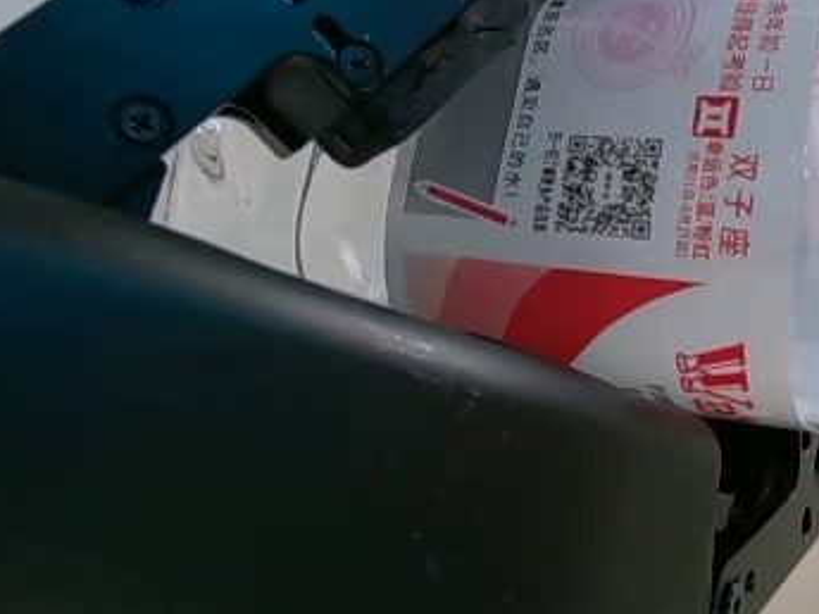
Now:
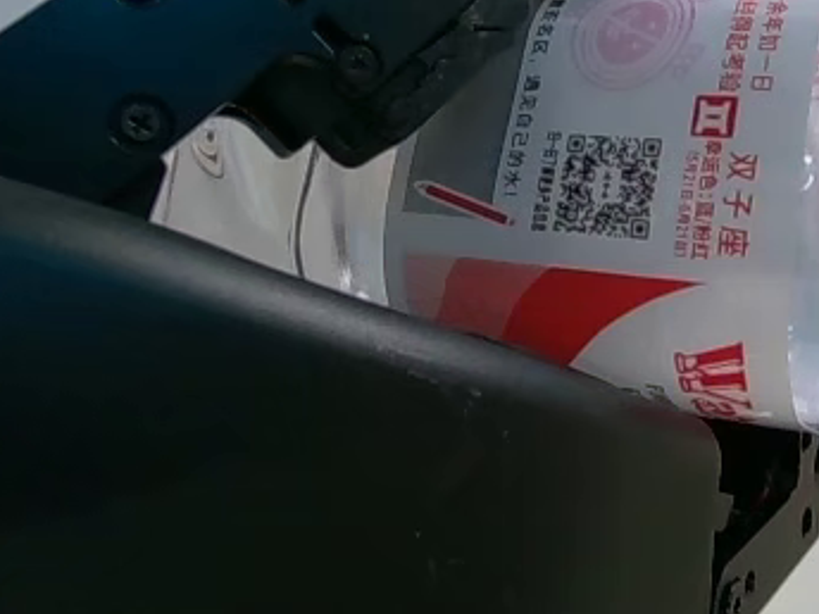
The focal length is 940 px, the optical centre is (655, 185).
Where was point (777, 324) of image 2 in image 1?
moved
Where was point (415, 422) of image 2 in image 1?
on the gripper
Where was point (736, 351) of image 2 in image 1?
moved
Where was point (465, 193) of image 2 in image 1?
moved
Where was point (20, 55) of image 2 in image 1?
on the gripper
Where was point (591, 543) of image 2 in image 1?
on the gripper
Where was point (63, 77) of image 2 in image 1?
on the gripper
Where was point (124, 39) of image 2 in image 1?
on the gripper
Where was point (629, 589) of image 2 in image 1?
on the gripper
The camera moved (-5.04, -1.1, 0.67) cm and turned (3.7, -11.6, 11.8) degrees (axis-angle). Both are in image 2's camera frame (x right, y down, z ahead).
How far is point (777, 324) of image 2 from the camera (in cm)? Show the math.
Match in image 1: it moved, so can't triangulate
Estimated depth ~ 8.8 cm
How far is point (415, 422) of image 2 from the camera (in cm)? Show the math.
Match in image 1: it moves with the camera, so can't triangulate
Estimated depth ~ 6.4 cm
